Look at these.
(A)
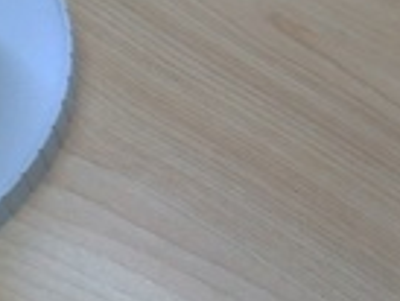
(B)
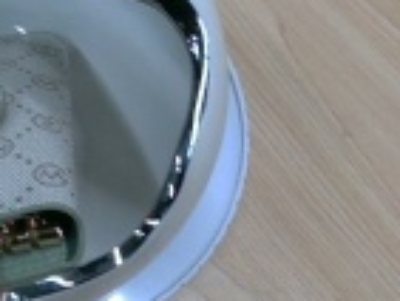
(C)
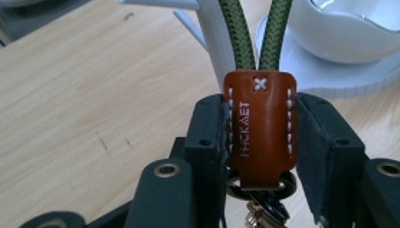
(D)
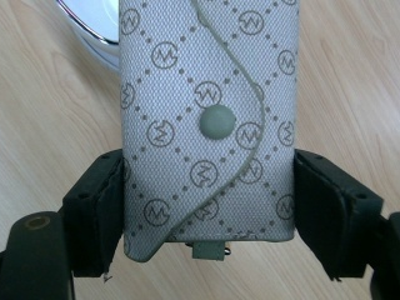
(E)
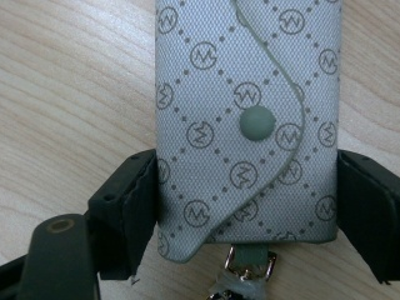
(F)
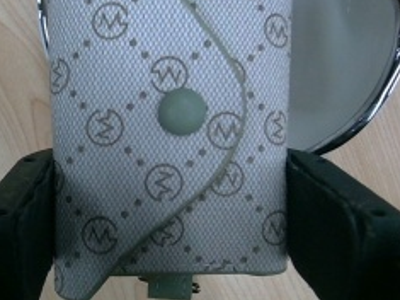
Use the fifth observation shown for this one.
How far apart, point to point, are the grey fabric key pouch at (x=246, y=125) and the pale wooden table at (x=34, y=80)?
3.6 inches

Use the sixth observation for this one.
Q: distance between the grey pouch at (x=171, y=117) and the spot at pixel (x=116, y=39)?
0.8 inches

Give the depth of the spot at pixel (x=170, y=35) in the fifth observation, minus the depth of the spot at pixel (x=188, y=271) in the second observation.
-6.0 inches

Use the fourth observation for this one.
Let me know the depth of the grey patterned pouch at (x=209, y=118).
3.3 inches

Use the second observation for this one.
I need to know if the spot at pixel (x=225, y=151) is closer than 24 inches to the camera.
yes

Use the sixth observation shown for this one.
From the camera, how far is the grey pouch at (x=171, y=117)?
3.2 inches

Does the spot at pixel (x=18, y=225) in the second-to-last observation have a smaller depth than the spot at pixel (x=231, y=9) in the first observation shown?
yes

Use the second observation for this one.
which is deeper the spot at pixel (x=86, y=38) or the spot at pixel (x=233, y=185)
the spot at pixel (x=233, y=185)

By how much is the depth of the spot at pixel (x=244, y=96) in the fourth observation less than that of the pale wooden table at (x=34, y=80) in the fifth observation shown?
1.2 inches

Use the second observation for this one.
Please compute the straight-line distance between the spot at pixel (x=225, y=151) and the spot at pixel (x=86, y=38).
2.8 inches

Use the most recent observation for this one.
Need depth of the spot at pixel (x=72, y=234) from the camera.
3.2 inches

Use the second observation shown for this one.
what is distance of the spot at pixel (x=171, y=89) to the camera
6.6 inches

